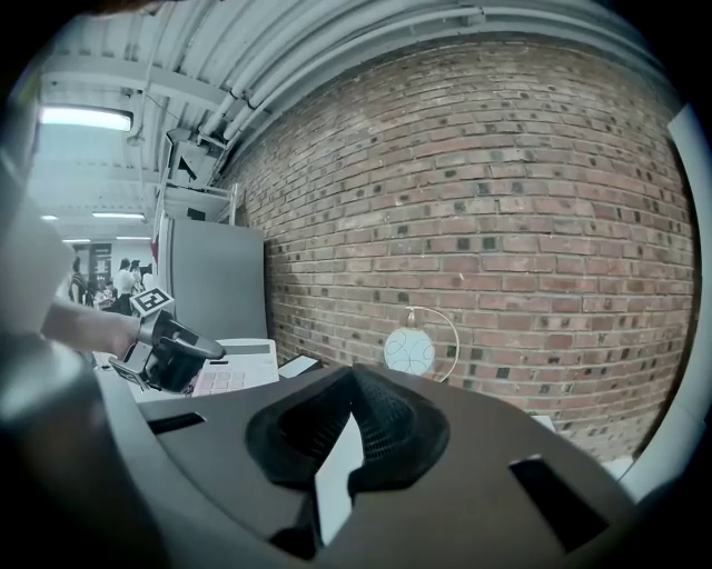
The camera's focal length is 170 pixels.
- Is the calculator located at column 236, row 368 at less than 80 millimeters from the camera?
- No.
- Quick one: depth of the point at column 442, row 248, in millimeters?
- Estimated at 500 millimeters.
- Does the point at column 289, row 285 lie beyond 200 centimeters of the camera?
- No.
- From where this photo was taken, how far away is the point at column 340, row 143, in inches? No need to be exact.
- About 27 inches.
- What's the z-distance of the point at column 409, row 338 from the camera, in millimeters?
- Maybe 384 millimeters.
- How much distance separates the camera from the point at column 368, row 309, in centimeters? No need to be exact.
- Roughly 65 centimeters from the viewpoint.
